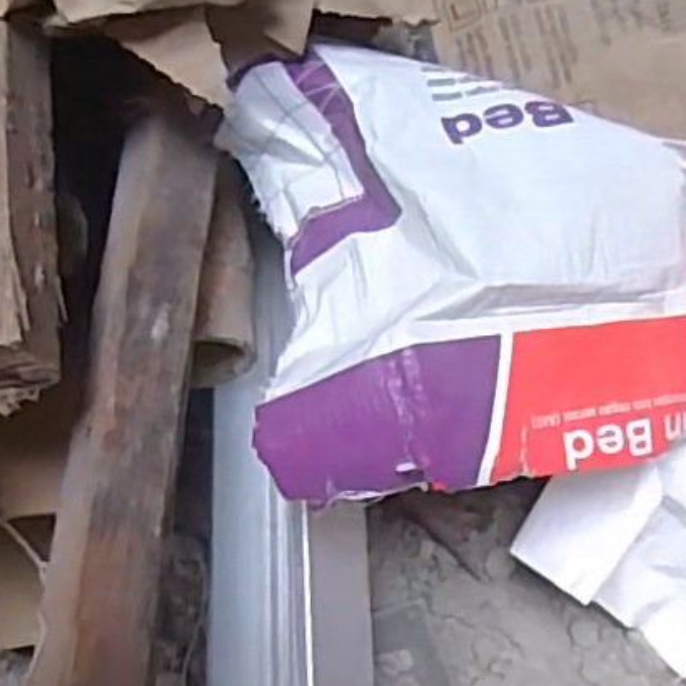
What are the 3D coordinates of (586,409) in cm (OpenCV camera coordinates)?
(8.8, 2.4, 33.8)

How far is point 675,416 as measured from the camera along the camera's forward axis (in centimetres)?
36.0

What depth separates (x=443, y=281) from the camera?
333 millimetres

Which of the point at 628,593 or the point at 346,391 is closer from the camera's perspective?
the point at 346,391

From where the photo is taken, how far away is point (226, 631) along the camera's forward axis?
0.446m

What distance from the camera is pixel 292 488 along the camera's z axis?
1.064 feet

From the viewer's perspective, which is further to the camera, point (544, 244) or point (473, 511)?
point (473, 511)

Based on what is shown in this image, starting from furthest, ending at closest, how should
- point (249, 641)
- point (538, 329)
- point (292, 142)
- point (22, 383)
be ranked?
point (249, 641) → point (292, 142) → point (538, 329) → point (22, 383)

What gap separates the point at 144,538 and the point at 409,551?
18.6cm

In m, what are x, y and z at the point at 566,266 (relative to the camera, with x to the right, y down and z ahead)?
(0.080, -0.027, 0.334)

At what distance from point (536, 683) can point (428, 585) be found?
70 millimetres

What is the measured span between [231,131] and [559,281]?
5.88 inches

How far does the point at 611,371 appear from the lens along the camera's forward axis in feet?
1.140

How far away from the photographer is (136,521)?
32.6cm

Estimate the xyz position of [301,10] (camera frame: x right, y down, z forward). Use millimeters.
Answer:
(-15, -123, 362)

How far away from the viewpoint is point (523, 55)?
45.4 cm

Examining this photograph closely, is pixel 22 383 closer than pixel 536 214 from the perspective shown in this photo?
Yes

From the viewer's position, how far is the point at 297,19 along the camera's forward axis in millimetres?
364

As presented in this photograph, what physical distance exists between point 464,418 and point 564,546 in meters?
0.110

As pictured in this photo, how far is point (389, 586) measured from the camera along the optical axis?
0.473 metres

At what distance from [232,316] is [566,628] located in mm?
221

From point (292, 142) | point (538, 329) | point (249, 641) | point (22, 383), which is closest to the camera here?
point (22, 383)

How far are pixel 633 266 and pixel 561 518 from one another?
11.5 cm
